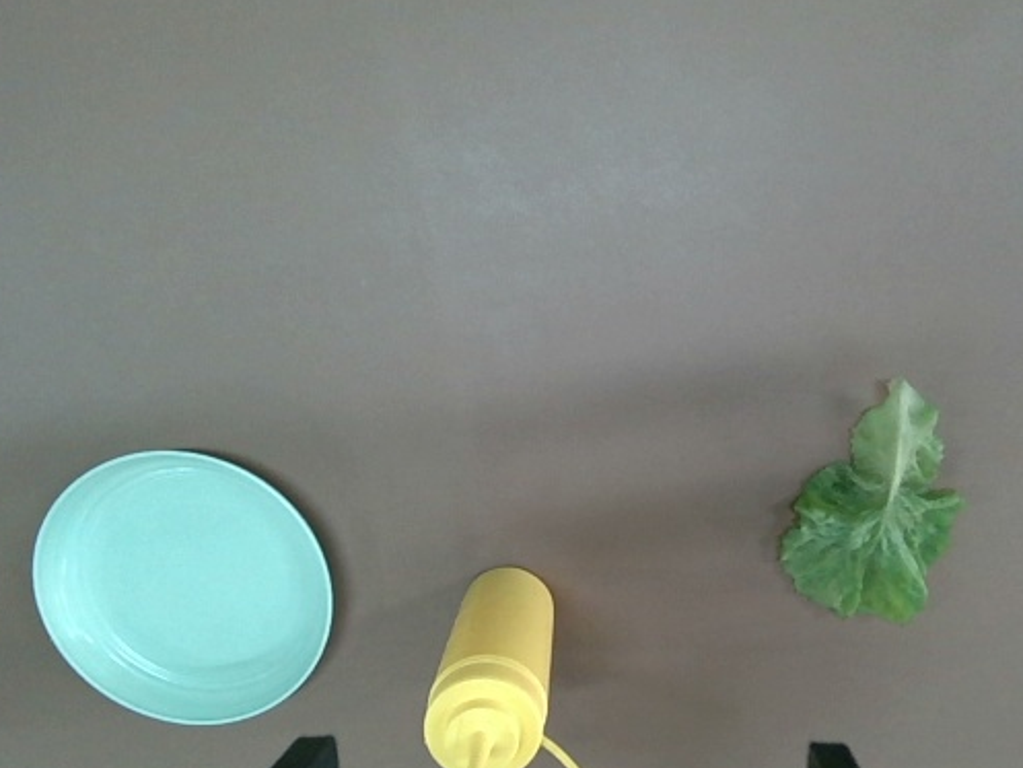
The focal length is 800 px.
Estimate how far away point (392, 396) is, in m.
0.533
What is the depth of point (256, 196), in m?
0.501
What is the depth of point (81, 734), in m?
0.588
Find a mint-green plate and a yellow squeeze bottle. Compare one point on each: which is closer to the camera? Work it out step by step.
Mint-green plate: pixel (182, 581), depth ≈ 55.3 cm
Yellow squeeze bottle: pixel (488, 705), depth ≈ 40.3 cm
Depths: 40.3 < 55.3
Answer: yellow squeeze bottle
